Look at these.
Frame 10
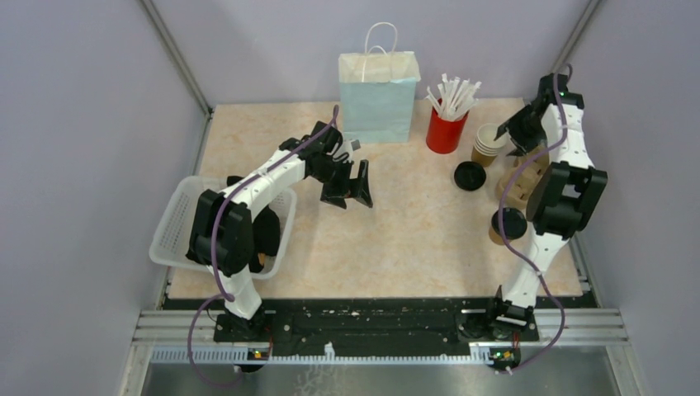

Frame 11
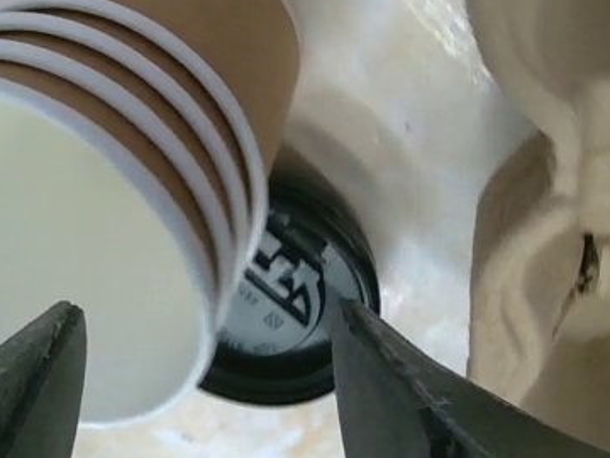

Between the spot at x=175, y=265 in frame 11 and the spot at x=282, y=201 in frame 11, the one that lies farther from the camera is the spot at x=282, y=201 in frame 11.
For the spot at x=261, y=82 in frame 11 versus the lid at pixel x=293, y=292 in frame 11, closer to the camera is the spot at x=261, y=82 in frame 11.
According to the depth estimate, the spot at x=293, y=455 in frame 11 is 36.4 centimeters from the camera.
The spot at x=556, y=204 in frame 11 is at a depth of 16.6 centimeters.
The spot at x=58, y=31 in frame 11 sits 14.0 centimeters from the camera.
